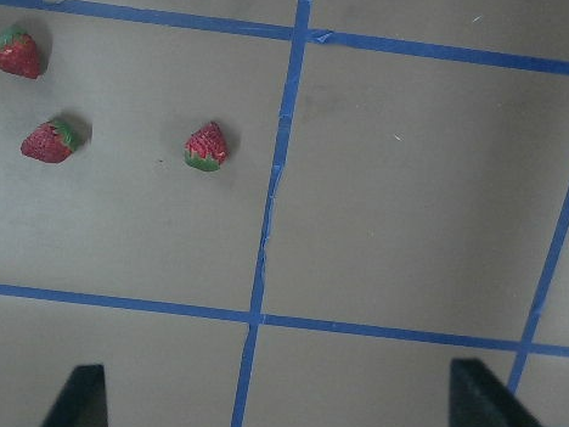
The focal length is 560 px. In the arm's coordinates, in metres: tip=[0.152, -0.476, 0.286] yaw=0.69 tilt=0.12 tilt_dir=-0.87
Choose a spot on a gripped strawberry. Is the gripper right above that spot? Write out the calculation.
Gripped strawberry: at (15, 48)
Going straight down, the gripper lands at: (249, 164)
Error right in the picture ~ -0.161 m
Error up in the picture ~ 0.093 m
Picture right, in the arm's axes = (cos(yaw), sin(yaw)) = (cos(0.69), sin(0.69)) = (0.771, 0.637)
Picture up, in the arm's axes = (-sin(yaw), cos(yaw)) = (-0.637, 0.771)
Move = error right * picture right + error up * picture up = -0.161 * (0.771, 0.637) + 0.093 * (-0.637, 0.771) = (-0.183, -0.031) m
New position = tip + move = (0.152, -0.476) + (-0.183, -0.031) = (-0.031, -0.507) m
Length of the move = sqrt((-0.183)**2 + (-0.031)**2) = 0.186 m
Lined up (within 0.02 m)? 0.186 >= 0.02, so no
